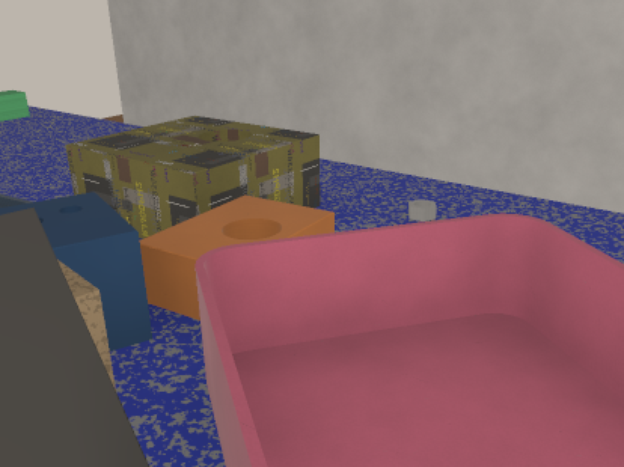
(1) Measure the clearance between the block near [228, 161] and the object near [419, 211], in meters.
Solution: 0.059 meters
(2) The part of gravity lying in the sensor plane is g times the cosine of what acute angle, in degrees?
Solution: 21°
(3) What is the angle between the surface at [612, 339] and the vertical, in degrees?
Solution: 0°
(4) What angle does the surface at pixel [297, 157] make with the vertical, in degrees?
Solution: 0°
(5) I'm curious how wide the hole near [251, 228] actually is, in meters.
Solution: 0.029 meters
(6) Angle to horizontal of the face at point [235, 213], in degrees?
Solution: 1°
